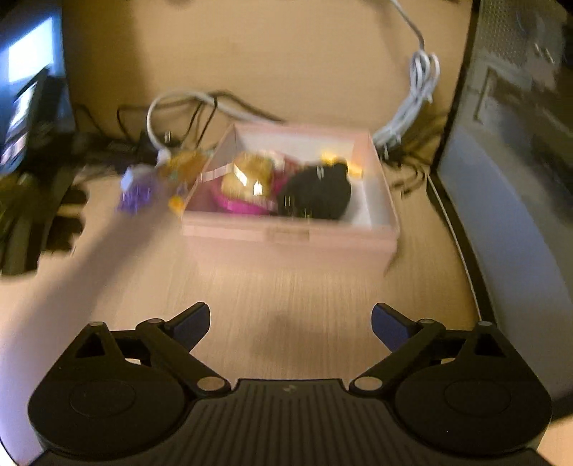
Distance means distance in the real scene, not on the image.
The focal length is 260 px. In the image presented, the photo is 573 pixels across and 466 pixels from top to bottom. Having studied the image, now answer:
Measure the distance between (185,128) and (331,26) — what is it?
0.302 meters

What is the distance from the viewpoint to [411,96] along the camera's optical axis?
0.315m

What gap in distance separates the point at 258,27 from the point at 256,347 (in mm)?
408

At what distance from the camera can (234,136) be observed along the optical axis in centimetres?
35.9

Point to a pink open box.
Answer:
(287, 234)

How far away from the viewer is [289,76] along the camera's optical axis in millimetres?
353

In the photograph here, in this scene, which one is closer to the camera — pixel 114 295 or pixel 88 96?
pixel 114 295

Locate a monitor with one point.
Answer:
(28, 89)

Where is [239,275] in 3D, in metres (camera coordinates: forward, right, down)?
(0.271, -0.052, 0.034)

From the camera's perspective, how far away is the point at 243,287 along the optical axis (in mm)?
262

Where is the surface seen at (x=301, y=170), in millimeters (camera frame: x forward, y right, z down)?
(276, 12, -76)

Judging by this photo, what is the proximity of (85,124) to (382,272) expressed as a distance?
62.2 cm

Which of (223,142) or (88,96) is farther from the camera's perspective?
(88,96)

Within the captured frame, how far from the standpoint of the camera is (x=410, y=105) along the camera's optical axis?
12.76 inches

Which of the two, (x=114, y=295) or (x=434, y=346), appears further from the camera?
(x=114, y=295)

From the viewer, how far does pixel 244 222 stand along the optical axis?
0.753 ft

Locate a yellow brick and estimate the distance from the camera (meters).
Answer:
(355,171), 0.379 meters

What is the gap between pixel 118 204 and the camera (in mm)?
342

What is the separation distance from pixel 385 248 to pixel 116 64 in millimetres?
521

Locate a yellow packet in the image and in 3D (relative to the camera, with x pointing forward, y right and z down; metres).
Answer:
[250,175], at (0.269, -0.041, -0.068)

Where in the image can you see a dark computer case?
[519,161]

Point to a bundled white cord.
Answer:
(419, 86)

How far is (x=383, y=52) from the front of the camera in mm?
302
